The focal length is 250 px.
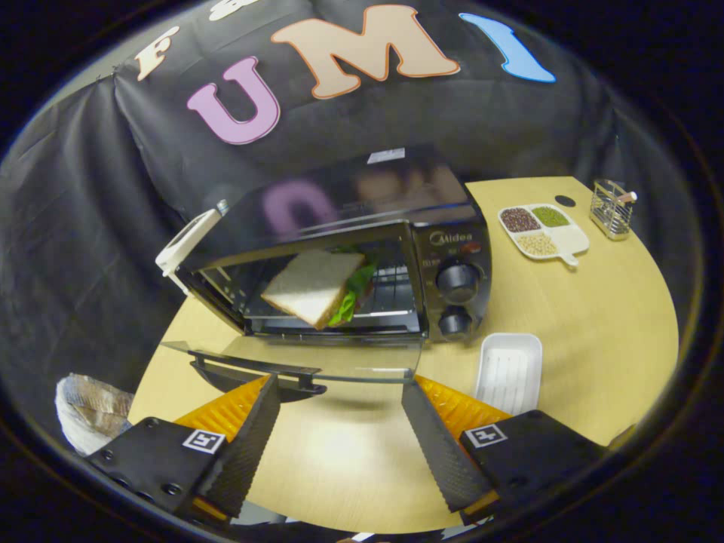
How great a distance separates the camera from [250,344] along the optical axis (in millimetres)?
356

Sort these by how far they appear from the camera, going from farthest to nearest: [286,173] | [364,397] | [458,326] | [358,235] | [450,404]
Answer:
[286,173] > [364,397] > [458,326] > [358,235] > [450,404]

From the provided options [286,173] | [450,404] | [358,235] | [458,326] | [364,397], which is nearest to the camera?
[450,404]

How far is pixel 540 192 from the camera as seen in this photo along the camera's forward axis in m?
0.44

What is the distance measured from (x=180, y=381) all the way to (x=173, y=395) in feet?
0.14

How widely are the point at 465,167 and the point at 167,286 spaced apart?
1.02 metres

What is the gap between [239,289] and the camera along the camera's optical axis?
31.8cm

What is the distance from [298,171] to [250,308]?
0.50 meters

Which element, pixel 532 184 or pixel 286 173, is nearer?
pixel 532 184

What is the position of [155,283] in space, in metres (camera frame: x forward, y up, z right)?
(0.627, -0.037, -0.699)

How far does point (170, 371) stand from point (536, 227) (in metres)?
0.80

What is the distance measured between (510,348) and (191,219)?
3.399 feet

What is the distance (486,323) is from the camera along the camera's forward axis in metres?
0.28

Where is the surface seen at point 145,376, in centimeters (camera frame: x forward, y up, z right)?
(38.3, -30.1, -54.3)

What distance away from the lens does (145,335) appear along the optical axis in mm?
567

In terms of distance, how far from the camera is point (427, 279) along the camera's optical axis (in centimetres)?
19.4

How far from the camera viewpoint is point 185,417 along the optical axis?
0.07 m

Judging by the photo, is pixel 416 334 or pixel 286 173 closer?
pixel 416 334

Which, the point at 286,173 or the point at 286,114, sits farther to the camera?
the point at 286,173

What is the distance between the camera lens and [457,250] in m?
0.17

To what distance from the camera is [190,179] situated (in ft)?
2.11

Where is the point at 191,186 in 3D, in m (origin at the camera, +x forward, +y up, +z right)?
(0.666, 0.352, -0.587)

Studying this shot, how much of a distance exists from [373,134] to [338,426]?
66.1 centimetres
